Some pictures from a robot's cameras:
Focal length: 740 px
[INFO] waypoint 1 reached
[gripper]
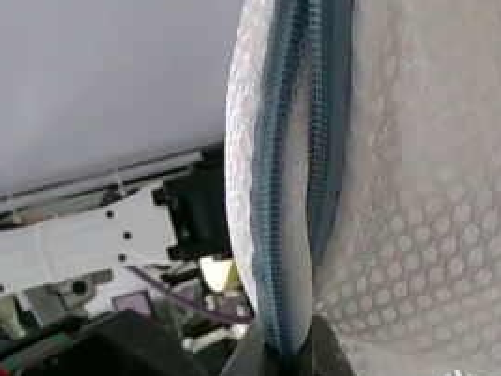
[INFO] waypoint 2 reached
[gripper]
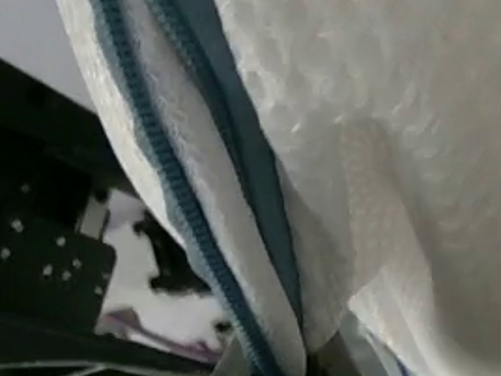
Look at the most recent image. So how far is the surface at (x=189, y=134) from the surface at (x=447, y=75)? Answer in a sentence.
The distance of the surface at (x=189, y=134) from the surface at (x=447, y=75) is about 3.2 cm.

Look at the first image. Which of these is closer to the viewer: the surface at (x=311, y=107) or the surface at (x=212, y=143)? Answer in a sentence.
The nearer to the camera, of the surface at (x=311, y=107) and the surface at (x=212, y=143), is the surface at (x=311, y=107).

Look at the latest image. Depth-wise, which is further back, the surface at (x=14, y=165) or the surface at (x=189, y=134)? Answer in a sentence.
Of the surface at (x=14, y=165) and the surface at (x=189, y=134), the more distant from the viewpoint is the surface at (x=14, y=165).

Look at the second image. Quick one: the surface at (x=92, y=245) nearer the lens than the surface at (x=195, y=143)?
Nope

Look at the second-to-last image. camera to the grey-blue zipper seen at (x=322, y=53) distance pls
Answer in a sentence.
The z-distance from the camera to the grey-blue zipper seen at (x=322, y=53) is 11.0 cm.

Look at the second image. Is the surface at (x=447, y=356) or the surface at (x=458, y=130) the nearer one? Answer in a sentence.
In the comparison between the surface at (x=447, y=356) and the surface at (x=458, y=130), the closer to the camera is the surface at (x=458, y=130).

